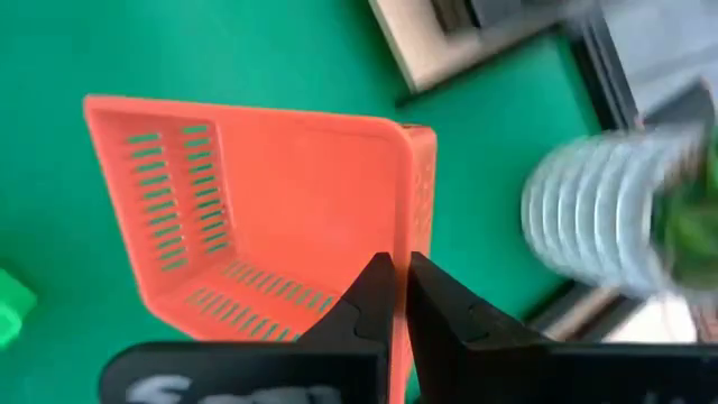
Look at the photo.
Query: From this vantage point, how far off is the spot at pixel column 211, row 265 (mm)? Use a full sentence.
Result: Along the camera's viewing axis, the spot at pixel column 211, row 265 is 204 mm out.
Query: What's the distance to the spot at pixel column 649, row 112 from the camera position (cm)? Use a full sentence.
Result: The spot at pixel column 649, row 112 lies at roughly 40.4 cm from the camera.
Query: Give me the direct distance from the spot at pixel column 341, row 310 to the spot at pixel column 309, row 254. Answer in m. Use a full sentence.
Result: A string stretched from the spot at pixel column 341, row 310 to the spot at pixel column 309, row 254 would measure 0.121 m.
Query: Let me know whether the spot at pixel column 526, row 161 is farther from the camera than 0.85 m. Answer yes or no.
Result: no
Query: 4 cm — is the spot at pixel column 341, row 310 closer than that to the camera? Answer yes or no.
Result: no
